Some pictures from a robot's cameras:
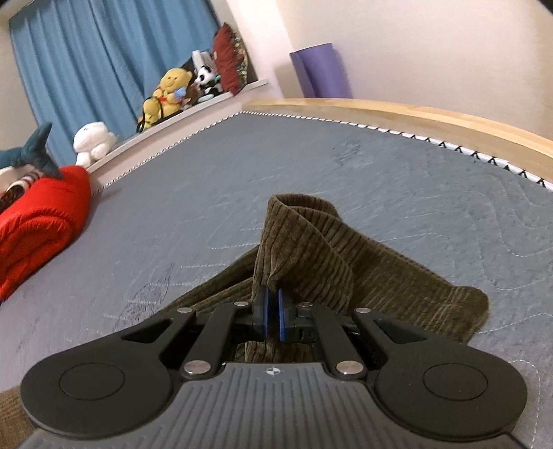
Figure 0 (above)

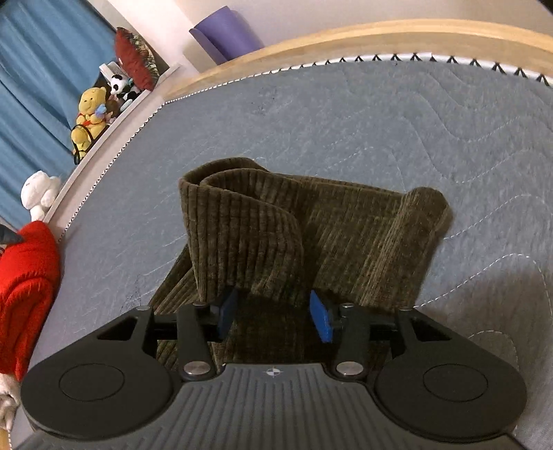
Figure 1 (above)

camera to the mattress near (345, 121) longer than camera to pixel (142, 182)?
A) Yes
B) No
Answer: B
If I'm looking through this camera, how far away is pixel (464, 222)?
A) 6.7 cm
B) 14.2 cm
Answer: B
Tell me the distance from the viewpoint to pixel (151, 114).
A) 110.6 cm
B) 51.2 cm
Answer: A
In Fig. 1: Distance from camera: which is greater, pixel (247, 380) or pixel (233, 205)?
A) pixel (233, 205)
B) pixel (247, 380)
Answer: A
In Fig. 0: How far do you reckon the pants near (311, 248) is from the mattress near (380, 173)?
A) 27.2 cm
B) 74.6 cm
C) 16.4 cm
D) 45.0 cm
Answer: A
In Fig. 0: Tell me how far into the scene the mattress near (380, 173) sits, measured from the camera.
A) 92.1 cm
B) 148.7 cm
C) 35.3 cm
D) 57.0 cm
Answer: C
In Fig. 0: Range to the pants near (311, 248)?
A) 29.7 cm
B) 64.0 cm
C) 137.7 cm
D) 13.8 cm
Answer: D
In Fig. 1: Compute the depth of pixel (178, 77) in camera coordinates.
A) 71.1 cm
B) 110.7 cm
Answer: B
